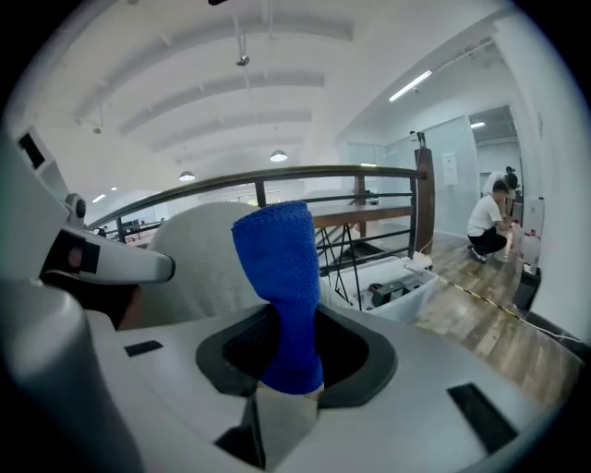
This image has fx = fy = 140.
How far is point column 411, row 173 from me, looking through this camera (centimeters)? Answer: 103.2 centimeters.
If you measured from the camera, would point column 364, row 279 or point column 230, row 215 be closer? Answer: Point column 230, row 215.
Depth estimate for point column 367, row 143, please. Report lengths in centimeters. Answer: 336.2 centimeters.
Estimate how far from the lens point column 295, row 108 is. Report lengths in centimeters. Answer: 329.3 centimeters.
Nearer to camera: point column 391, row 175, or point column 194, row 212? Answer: Point column 194, row 212.
